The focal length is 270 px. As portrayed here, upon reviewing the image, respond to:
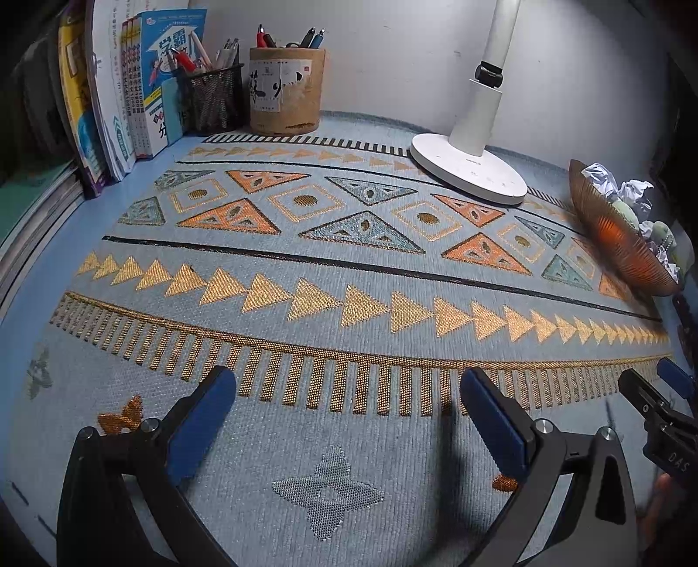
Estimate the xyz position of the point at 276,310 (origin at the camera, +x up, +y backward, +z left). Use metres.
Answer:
(-0.010, -0.140, 0.037)

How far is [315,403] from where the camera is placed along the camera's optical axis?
0.112 m

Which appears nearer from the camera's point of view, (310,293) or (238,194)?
(310,293)

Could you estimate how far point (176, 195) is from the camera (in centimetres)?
20.0

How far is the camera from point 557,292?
0.177 meters

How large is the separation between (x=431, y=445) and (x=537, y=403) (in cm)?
7.5

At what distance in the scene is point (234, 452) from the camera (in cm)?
9.2

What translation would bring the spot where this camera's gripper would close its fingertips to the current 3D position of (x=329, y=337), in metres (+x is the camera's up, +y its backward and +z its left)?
(0.011, -0.003, 0.008)

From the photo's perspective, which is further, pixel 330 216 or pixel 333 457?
pixel 330 216

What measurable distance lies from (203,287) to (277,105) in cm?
24.7

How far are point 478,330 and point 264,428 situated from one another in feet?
0.419

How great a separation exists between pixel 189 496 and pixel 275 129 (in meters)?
0.357

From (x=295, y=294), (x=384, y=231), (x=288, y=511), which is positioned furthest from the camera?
(x=384, y=231)

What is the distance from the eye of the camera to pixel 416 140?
0.937 feet

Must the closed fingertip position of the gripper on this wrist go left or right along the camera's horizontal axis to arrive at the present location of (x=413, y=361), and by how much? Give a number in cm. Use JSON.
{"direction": "right", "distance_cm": 3.4}

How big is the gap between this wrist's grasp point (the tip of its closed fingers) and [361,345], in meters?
0.011

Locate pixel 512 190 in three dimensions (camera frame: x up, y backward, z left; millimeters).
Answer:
(114, -244, -188)

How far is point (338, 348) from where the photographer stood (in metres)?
0.130

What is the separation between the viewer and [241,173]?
8.88 inches

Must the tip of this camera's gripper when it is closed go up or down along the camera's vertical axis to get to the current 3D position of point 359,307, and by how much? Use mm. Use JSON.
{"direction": "up", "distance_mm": 26}

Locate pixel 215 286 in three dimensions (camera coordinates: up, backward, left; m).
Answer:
(0.003, -0.144, 0.077)

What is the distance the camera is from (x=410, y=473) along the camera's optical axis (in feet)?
0.311

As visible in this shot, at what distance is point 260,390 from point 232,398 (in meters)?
0.014

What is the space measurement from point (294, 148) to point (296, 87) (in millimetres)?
82

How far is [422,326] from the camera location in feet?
0.470

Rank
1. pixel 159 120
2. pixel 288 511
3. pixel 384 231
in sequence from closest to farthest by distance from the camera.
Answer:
pixel 288 511 → pixel 384 231 → pixel 159 120

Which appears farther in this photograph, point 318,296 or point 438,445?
point 318,296
